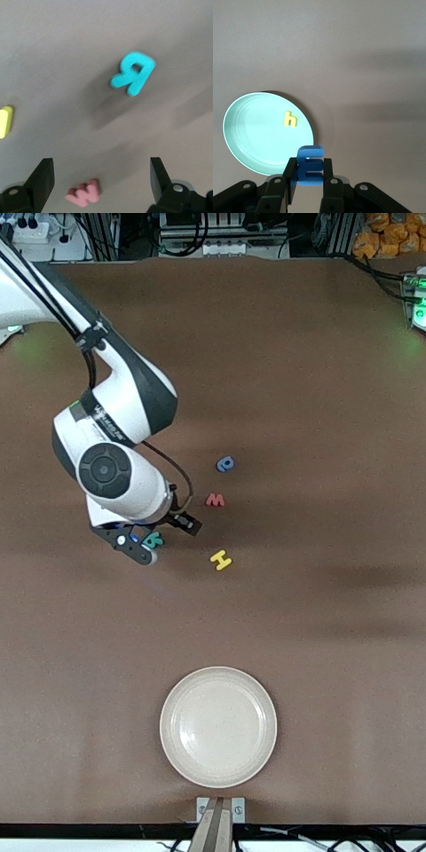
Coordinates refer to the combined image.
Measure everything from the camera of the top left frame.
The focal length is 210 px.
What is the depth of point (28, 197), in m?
0.110
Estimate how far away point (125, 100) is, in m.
0.189
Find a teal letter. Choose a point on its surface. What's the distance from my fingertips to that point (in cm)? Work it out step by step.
Where the fingertips would meet: at (101, 164), depth ≈ 16.4 cm
Teal letter: at (133, 74), depth ≈ 17.3 cm
Forward = object depth - fingertip depth = 17.3 - 16.4 = 0.9 cm
Right of the fingertips ≈ 2.6 cm
Down from the fingertips ≈ -7.1 cm
Total distance = sqrt(forward^2 + right^2 + down^2) = sqrt(0.9^2 + 2.6^2 + (-7.1)^2) = 7.6 cm
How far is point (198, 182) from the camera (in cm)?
22.4
